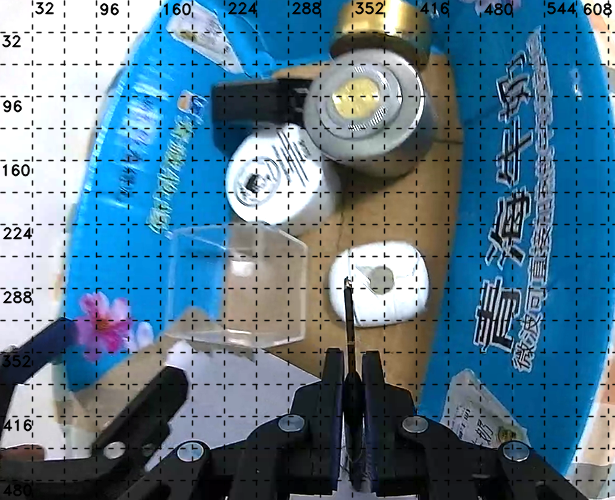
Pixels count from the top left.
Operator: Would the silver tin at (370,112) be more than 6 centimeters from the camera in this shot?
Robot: Yes.
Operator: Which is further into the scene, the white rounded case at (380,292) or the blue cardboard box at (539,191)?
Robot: The white rounded case.
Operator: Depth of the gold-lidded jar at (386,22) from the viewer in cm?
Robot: 13.6 centimeters.
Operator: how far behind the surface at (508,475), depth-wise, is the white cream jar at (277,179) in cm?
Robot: 13.0 centimeters.
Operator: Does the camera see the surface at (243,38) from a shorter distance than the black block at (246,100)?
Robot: No.
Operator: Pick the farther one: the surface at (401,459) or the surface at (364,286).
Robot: The surface at (364,286).
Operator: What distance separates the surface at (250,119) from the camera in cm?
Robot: 17.3 centimeters.
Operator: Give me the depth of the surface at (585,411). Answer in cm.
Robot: 5.5 centimeters.
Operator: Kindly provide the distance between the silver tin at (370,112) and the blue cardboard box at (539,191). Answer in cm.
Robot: 8.1 centimeters.
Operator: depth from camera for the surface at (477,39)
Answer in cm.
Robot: 14.2 centimeters.
